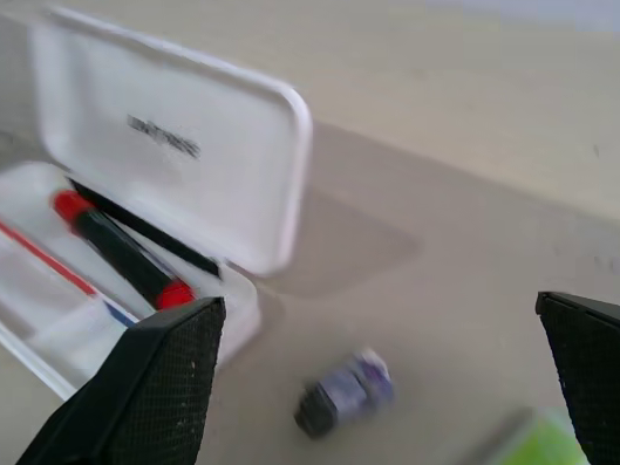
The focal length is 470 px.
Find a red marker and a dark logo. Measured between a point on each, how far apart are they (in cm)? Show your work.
Red marker: at (154, 280), depth ≈ 21.9 cm
Dark logo: at (148, 128), depth ≈ 24.0 cm
Difference across the image ≈ 8.0 cm
Depth difference = 24.0 - 21.9 = 2.1 cm
Straight-line distance = sqrt(difference across the image^2 + depth difference^2) = sqrt(8.0^2 + 2.1^2) = 8.3 cm
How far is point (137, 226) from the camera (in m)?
0.259
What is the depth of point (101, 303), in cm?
22.2
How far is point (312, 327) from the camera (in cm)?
22.2
